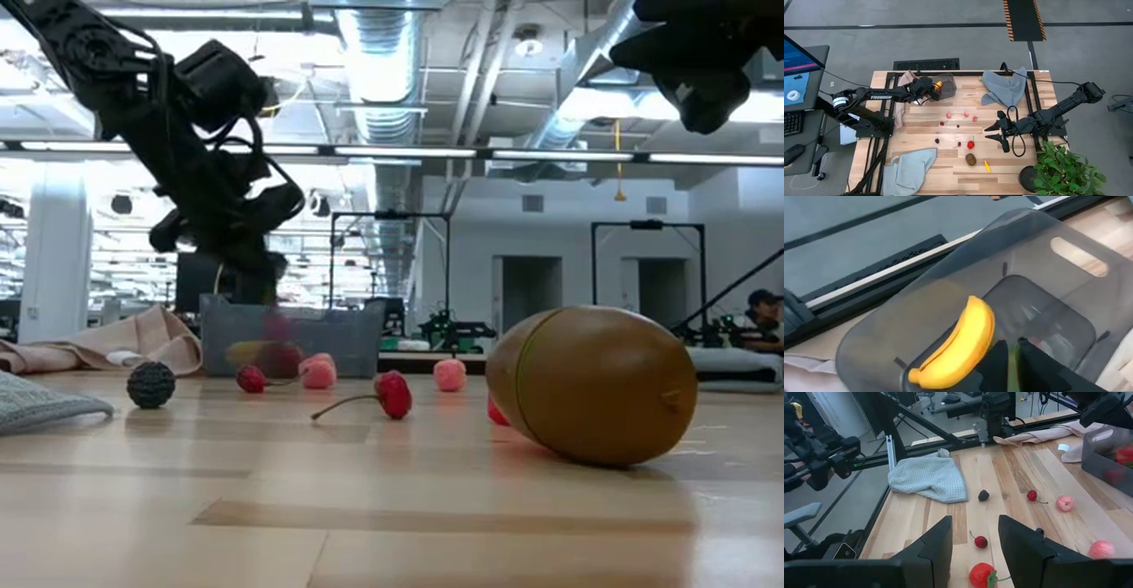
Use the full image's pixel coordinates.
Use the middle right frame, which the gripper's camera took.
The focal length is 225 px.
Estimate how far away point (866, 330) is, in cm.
21.9
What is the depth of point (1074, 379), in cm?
6.5
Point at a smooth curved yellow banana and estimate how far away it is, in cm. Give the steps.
Pixel: (954, 343)
Edges: (926, 388), (991, 308)
Apparent size = sqrt((991 - 926)**2 + (388 - 308)**2) = 103 px
True size ~ 8.9 cm
Depth = focal length * true size / apparent size = 225 * 8.9 / 103 = 19.4 cm
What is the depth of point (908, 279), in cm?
24.2
